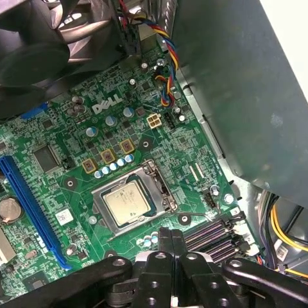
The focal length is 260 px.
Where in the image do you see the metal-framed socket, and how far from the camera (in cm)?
(161, 187), 22.2 cm

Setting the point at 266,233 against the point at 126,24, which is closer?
the point at 126,24

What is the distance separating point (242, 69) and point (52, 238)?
20.1cm

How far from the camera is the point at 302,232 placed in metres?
0.238

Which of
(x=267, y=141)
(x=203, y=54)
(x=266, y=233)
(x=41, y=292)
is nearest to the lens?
(x=41, y=292)

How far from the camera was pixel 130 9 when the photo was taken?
0.187 metres

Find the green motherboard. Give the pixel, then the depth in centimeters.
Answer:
(70, 138), 22.4 centimeters

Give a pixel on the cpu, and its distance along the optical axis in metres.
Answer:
[128, 203], 0.221 metres

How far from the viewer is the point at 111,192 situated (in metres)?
0.220

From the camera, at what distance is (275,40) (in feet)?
0.267

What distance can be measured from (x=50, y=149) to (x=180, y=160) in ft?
0.376

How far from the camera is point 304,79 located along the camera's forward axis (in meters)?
0.080

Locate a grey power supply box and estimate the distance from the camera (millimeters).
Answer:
(262, 96), 109 millimeters

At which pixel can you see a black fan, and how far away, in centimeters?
(25, 51), 10.8 centimeters

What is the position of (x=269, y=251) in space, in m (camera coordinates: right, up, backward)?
(0.103, -0.087, -0.222)

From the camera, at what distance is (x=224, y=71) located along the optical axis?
13.6 cm

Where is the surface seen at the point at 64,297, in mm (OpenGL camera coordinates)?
(-29, -47, -83)

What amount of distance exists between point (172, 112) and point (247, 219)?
0.401ft

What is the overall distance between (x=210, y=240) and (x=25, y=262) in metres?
0.169

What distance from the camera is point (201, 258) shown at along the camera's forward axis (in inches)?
4.47

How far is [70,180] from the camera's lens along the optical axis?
8.90 inches

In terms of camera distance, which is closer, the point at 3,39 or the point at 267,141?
the point at 3,39
